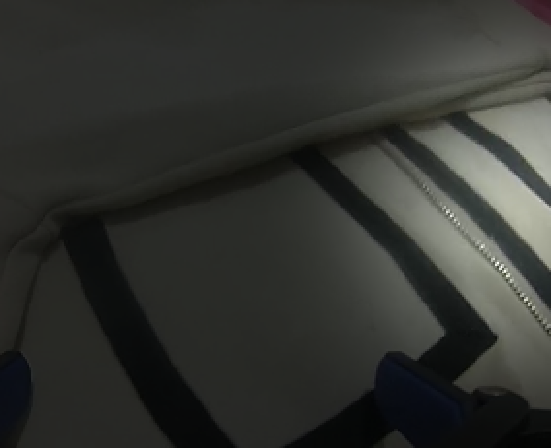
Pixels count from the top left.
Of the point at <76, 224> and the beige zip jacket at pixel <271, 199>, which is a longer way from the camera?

The beige zip jacket at pixel <271, 199>.

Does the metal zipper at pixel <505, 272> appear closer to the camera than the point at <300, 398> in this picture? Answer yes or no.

No.

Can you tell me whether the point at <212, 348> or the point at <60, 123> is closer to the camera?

The point at <212, 348>.

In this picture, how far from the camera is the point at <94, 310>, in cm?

17.6 centimeters.

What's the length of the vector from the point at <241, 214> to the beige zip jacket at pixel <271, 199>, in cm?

1.5 centimeters.

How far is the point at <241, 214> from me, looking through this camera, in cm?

21.7 centimeters.

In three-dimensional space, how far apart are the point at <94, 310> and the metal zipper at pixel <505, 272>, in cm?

16.5 centimeters.

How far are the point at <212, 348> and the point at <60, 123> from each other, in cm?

11.0 centimeters.

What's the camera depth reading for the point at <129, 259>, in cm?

19.3 centimeters.

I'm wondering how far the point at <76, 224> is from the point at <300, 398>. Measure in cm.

10.5 centimeters.

